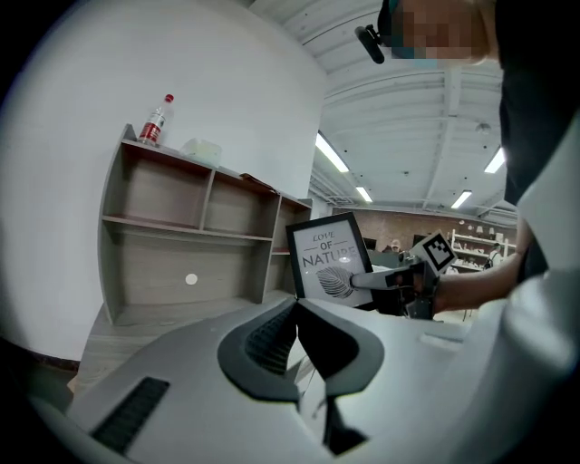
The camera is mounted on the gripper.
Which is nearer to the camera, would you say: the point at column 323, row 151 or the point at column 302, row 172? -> the point at column 302, row 172
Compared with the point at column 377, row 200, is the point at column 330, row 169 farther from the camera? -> no
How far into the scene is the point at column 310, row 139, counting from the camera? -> about 3.0 feet
